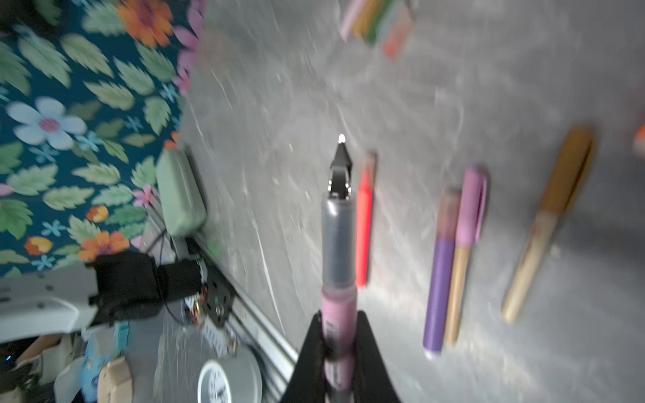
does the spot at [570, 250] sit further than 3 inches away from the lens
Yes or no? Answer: Yes.
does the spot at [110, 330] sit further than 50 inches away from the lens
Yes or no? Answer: No.
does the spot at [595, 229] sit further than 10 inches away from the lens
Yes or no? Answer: No.
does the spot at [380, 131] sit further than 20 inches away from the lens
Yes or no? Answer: No.
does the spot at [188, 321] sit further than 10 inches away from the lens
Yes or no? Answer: Yes.
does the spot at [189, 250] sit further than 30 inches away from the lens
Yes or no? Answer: No.
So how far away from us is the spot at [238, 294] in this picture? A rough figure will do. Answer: About 14 inches.
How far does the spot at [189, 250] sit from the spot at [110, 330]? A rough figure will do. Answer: About 19 inches.
